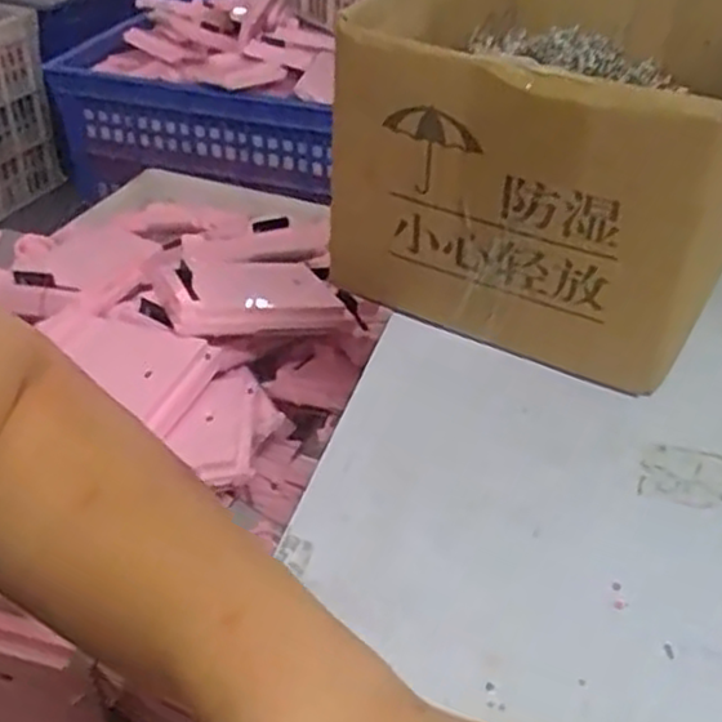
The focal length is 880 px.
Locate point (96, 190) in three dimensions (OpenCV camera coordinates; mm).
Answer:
(-510, -329, 1696)

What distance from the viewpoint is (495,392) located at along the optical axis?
532 mm

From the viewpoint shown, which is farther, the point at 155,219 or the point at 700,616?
the point at 155,219

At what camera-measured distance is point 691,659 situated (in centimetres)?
37.6

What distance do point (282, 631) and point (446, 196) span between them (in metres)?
0.295

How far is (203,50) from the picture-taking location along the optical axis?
1715 millimetres

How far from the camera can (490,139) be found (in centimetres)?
46.4

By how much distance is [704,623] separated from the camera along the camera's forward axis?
38.8 cm

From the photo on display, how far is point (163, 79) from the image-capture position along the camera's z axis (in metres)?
1.689

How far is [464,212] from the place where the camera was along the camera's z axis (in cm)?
50.2

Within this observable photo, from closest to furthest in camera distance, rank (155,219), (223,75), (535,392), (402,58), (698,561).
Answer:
1. (698,561)
2. (402,58)
3. (535,392)
4. (155,219)
5. (223,75)

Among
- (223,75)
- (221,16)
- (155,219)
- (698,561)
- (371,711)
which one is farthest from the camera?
(221,16)

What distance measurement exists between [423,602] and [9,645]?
0.386 metres

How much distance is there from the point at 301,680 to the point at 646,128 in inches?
12.04

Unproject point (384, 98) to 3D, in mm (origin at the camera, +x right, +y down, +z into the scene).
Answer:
(13, -146, 486)

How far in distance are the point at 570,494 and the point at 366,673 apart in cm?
20.6

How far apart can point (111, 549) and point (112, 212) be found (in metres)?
0.992

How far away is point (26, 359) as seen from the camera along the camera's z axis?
35.0 cm

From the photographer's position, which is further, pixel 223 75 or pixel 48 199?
pixel 48 199

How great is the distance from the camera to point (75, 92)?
5.608ft

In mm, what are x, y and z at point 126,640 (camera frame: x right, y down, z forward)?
(-77, 92, 292)

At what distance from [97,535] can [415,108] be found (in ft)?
0.955

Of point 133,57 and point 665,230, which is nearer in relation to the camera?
point 665,230
